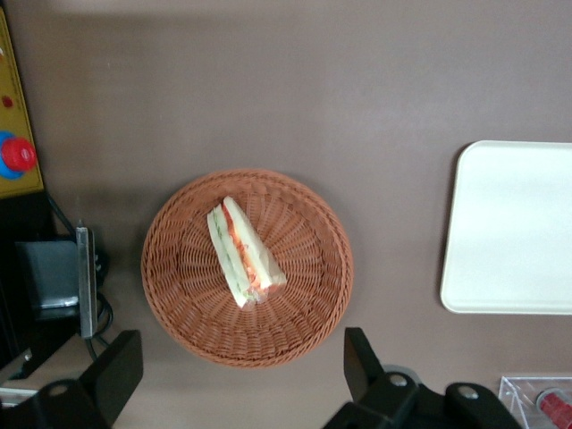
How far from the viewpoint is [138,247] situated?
1.734 ft

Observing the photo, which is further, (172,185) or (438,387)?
(438,387)

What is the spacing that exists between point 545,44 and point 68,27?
2.110 ft

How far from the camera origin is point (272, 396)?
1.930 feet

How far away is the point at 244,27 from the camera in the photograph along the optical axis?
1.515 feet

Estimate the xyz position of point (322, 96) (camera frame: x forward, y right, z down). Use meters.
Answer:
(0.482, 0.047, -0.170)

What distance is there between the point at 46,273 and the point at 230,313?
0.256 m

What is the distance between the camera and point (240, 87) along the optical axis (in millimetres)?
479

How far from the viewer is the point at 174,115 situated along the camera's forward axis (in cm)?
48.6

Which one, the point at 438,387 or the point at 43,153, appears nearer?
the point at 43,153

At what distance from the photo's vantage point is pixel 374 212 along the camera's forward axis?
51.9cm

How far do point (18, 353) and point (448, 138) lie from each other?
2.073 feet

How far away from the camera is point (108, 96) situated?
0.480 meters

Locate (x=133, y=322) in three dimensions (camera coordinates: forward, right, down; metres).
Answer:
(0.556, -0.249, 0.166)

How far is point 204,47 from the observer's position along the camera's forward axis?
46.7 centimetres

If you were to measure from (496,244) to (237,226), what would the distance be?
395 millimetres

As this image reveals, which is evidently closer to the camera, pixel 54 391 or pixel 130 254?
pixel 54 391
